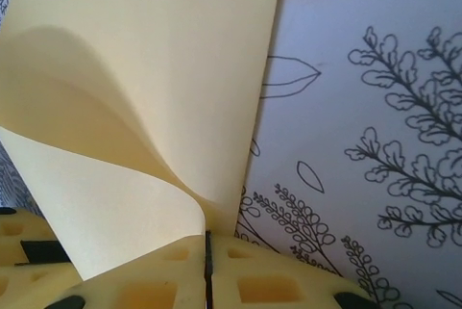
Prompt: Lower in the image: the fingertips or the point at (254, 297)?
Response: The point at (254, 297).

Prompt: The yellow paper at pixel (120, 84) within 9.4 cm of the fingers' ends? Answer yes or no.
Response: Yes.

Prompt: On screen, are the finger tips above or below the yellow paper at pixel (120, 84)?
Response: Below.

